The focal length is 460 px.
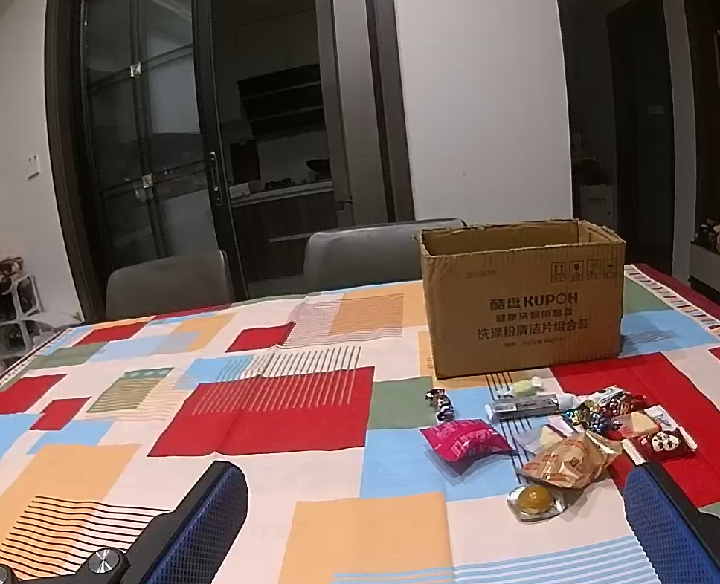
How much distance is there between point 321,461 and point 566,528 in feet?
0.76

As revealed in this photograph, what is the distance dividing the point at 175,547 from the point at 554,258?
46.4 centimetres

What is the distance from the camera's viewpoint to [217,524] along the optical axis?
94 mm

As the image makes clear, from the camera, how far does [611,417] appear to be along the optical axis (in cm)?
38.1

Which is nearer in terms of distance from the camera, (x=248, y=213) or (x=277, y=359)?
(x=277, y=359)

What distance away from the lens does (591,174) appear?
11.134 feet

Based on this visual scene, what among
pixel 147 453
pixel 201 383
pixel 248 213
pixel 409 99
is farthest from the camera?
pixel 248 213

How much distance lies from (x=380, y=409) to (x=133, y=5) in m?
2.05

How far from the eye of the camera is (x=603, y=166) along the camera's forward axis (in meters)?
3.34

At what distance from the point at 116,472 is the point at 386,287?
606 mm

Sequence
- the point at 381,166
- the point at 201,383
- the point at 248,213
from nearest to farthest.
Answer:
the point at 201,383 → the point at 381,166 → the point at 248,213

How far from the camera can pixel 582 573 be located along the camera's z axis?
0.23 metres

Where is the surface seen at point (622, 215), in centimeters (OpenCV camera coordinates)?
(208.8, -67.3, 323.6)

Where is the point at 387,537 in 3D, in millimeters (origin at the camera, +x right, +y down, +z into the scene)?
(16, 183, 307)

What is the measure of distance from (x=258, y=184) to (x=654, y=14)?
3.30m

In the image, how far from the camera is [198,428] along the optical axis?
0.50m

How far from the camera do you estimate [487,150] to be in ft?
4.99

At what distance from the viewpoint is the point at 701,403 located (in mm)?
368

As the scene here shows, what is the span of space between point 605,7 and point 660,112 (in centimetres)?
119.2

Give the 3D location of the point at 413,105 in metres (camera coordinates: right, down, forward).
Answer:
(0.166, -0.654, 1.502)

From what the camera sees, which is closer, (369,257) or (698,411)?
(698,411)

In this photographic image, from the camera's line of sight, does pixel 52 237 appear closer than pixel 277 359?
No

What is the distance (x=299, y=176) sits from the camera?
390.4 cm
